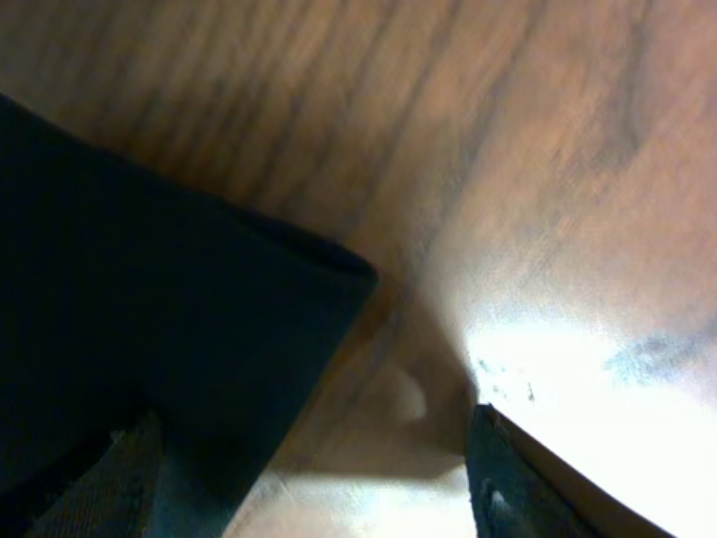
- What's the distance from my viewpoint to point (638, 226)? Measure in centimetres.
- Its depth is about 9.3 centimetres.
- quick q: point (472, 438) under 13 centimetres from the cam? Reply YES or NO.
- YES
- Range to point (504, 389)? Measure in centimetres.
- Estimated at 9.8 centimetres.
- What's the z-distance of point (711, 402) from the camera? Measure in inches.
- Depth: 3.9 inches.
